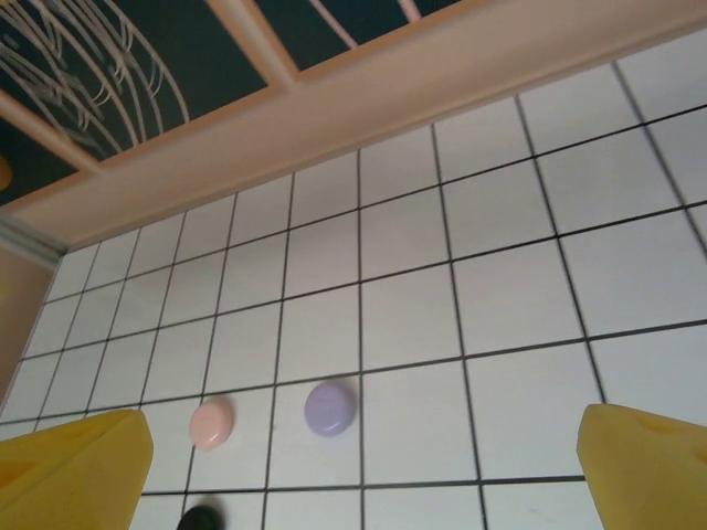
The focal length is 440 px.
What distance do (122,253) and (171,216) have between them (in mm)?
107

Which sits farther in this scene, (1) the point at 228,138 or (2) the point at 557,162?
(1) the point at 228,138

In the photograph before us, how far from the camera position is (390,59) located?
1.633ft

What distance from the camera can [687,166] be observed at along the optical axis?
0.38 metres

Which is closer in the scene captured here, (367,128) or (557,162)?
(557,162)

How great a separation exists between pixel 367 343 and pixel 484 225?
16.7 centimetres

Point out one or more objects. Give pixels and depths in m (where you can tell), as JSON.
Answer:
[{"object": "pink case", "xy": [211, 422], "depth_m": 0.462}, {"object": "lilac case", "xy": [329, 407], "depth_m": 0.413}, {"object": "black case", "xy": [200, 517]}]

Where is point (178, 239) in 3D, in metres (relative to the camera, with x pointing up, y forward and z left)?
(0.046, 0.661, 0.265)

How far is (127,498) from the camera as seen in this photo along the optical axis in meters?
0.09

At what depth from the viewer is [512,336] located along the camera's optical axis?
376 mm

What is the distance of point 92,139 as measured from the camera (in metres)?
0.61

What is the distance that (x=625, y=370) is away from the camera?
32.6 cm

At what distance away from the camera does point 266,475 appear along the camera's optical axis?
1.369 feet

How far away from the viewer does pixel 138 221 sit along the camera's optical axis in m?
0.74

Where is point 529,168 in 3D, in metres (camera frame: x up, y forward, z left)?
(0.104, 0.445, -0.181)

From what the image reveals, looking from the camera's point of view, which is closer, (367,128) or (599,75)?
(599,75)

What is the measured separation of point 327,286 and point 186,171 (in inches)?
12.89

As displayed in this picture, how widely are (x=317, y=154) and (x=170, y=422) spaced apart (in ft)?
1.27
